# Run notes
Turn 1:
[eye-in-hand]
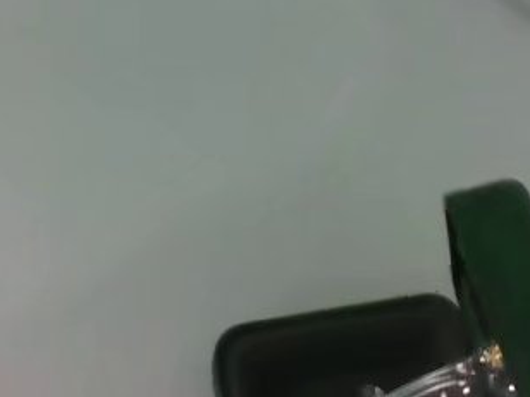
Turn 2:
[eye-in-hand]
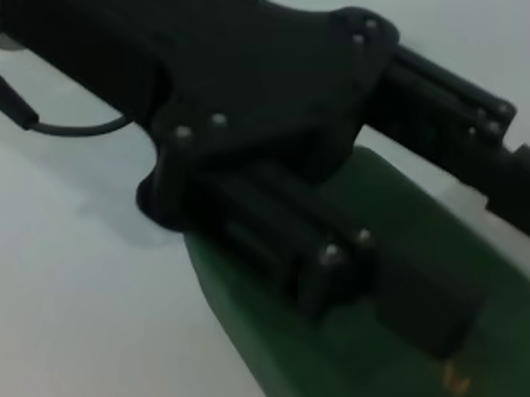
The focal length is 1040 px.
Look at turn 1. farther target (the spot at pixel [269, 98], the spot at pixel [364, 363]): The spot at pixel [269, 98]
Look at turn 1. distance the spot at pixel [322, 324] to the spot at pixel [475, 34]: 0.125 metres
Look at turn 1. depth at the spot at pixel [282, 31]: 0.332 metres
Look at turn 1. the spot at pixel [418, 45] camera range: 0.337 metres
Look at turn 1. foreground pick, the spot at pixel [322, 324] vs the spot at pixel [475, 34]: The spot at pixel [322, 324]
